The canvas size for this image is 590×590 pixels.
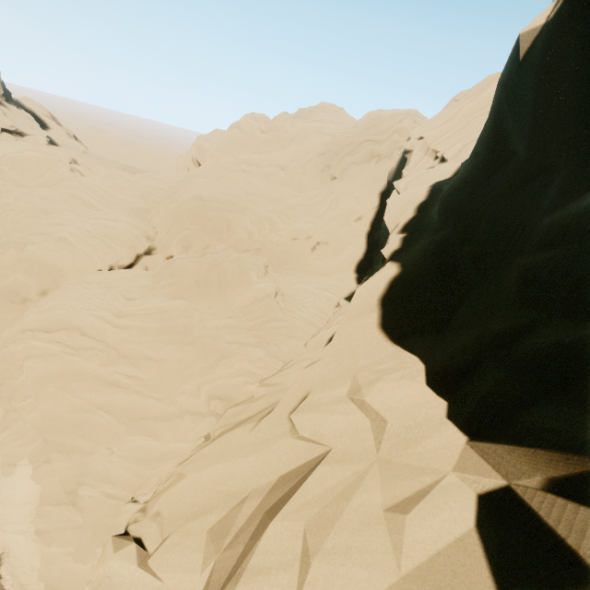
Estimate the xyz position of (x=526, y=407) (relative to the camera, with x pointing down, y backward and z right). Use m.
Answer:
(1.18, -3.11, 2.44)

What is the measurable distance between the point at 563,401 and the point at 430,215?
5517 millimetres

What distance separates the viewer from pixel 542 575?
2195 millimetres

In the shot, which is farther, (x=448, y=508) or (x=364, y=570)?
(x=448, y=508)

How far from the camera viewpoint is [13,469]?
1919 centimetres

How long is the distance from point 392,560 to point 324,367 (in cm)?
306

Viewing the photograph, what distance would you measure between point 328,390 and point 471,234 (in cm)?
352

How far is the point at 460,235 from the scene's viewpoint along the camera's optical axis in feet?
15.9

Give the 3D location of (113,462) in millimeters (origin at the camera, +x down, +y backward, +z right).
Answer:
(9359, -16500, -10132)

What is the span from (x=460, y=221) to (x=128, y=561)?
766 centimetres

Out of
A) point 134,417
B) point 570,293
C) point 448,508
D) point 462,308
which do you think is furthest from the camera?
point 134,417

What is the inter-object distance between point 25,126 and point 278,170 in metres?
76.5

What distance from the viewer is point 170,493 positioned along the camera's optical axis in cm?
589

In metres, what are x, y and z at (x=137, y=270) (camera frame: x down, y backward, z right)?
(-1.93, -23.36, -12.45)

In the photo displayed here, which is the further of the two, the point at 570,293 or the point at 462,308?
the point at 462,308

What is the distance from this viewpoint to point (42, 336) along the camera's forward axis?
1850 centimetres

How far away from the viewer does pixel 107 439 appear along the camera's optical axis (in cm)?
1752

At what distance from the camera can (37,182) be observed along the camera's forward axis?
31141mm

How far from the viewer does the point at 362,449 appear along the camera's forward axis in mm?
4418

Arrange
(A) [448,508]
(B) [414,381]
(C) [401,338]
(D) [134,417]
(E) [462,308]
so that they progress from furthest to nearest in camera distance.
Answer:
(D) [134,417] → (C) [401,338] → (E) [462,308] → (B) [414,381] → (A) [448,508]

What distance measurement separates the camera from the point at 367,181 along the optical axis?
2692 cm

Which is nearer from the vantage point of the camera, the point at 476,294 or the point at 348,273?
the point at 476,294

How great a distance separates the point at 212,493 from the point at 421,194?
8747 mm
